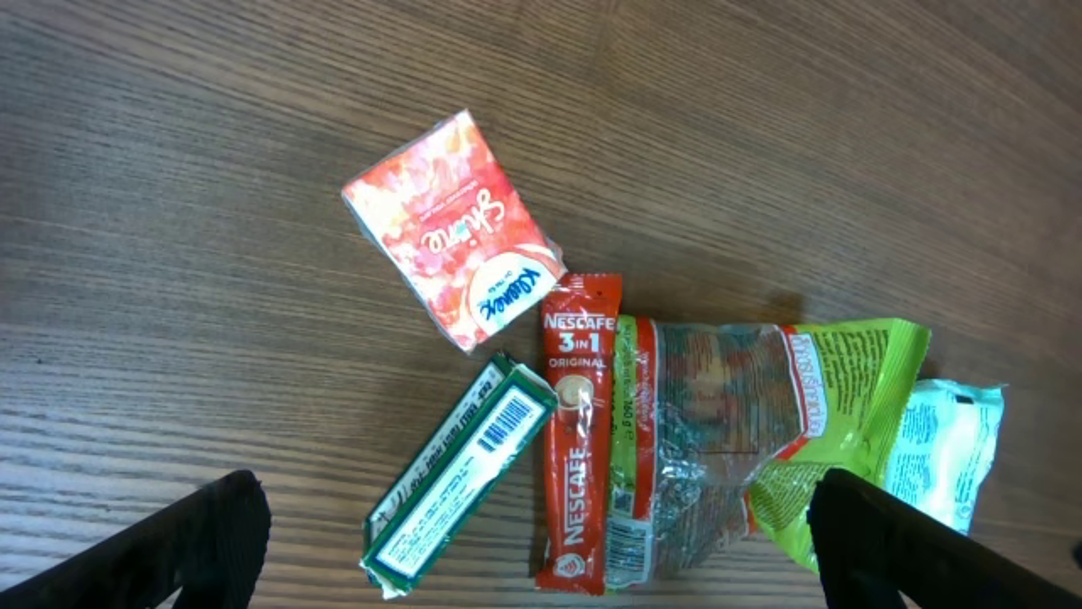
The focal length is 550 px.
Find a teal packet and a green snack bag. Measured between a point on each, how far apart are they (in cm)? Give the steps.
Teal packet: at (504, 406), depth ~ 20.9 cm
Green snack bag: at (857, 357), depth ~ 25.9 cm
Difference across the image ~ 16.5 cm
Depth difference = 25.9 - 20.9 = 5.0 cm
Straight-line distance = sqrt(difference across the image**2 + depth difference**2) = sqrt(16.5**2 + 5.0**2) = 17.2 cm
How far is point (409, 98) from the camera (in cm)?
20.8
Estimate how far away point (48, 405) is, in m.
0.19
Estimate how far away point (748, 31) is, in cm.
25.0
